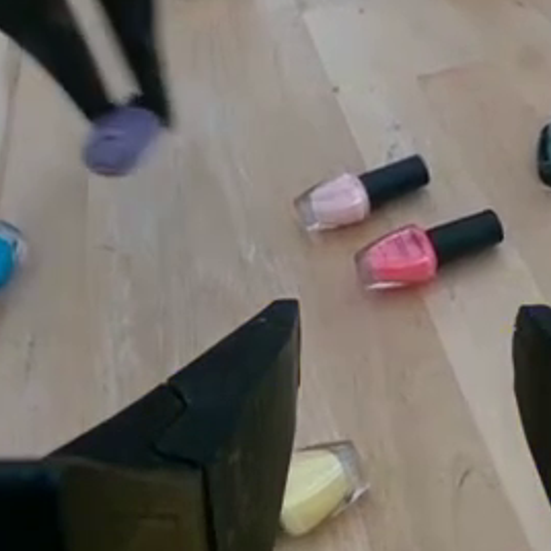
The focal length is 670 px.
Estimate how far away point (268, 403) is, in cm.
7.9
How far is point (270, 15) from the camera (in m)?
0.443
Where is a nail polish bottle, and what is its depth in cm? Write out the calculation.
Location: (401, 262)
Edges: (356, 266), (503, 237)
Span in the image = √((503 − 356)² + (266 − 237)²) = 150 px
Physical span ≈ 6.3 cm
Distance = focal length × physical span / span in the image = 670 × 6.3 / 150 = 28.1 cm
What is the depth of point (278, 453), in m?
0.086
